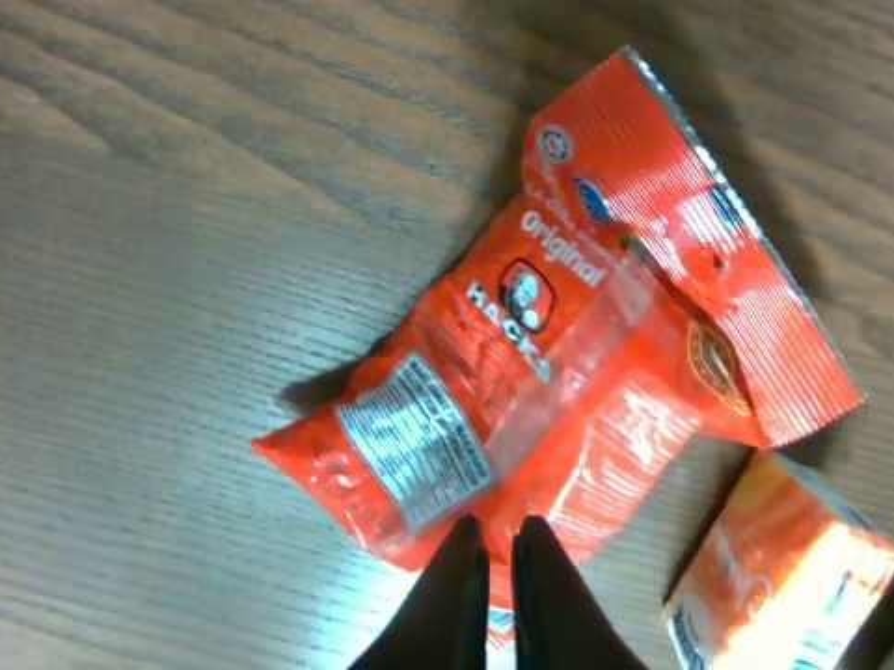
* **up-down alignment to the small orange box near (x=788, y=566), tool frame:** 2.3 inches down
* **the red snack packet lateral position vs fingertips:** 1.0 inches right
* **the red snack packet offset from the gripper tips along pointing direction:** 2.8 inches
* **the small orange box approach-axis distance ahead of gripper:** 2.0 inches
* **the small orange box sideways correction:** 3.3 inches right
